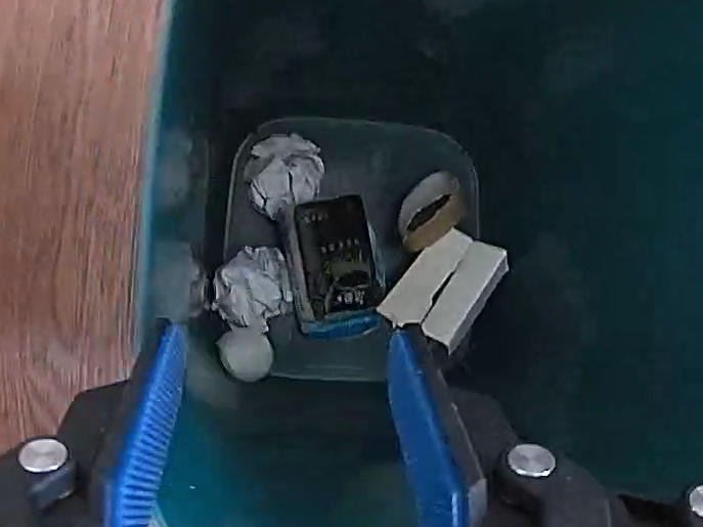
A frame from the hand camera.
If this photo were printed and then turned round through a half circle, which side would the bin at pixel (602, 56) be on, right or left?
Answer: Left
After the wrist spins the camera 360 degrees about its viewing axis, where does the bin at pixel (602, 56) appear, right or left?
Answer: Right
